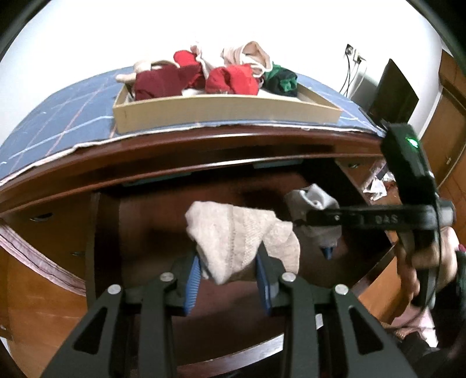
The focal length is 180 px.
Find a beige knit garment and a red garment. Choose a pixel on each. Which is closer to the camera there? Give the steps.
Beige knit garment: at (229, 234), depth ~ 9.5 cm
Red garment: at (232, 79), depth ~ 17.3 cm
Depths: 9.5 < 17.3
Closer: beige knit garment
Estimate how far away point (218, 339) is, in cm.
16.6
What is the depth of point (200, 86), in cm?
23.3
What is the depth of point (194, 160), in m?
0.186
